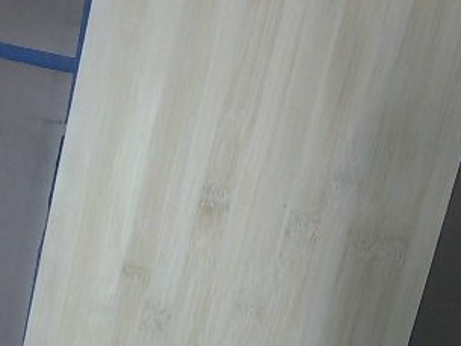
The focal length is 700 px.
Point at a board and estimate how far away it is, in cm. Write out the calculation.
Pixel: (274, 108)
Edge pixels: (60, 160), (433, 253)
Span in pixels = √((433 - 60)² + (253 - 160)²) = 384 px
Physical span ≈ 24.2 cm
Depth = focal length · physical span / span in pixels = 700 · 24.2 / 384 = 44.1 cm
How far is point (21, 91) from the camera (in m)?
0.450
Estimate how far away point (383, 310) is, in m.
0.444
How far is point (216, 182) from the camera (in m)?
0.439
